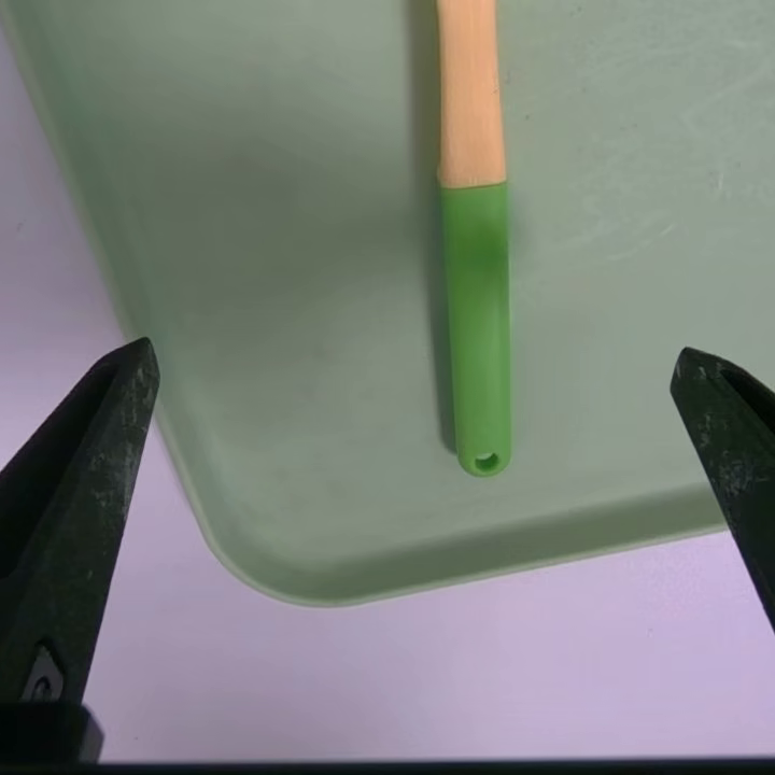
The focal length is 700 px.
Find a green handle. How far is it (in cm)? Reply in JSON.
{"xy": [474, 206], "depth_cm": 14.8}
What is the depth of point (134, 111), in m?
0.151
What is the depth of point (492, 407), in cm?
17.0
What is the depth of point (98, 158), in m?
0.155
